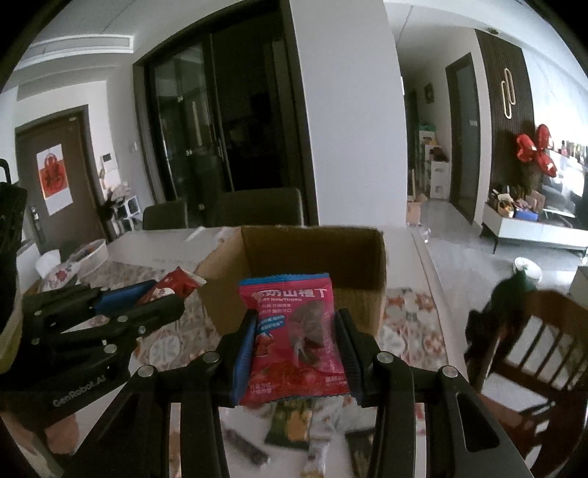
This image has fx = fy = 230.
Checking: how far is pixel (439, 86) from pixel (176, 76) (feet)?

11.7 feet

Please tell me whether pixel (393, 169) or pixel (439, 86) is farther from the camera.

pixel (439, 86)

what depth is pixel (439, 218) at
Measure in feet.

7.8 feet

For this image, is pixel (299, 253) less than 2.5 feet away from the camera? Write 1 for yes and 0 for no.

1

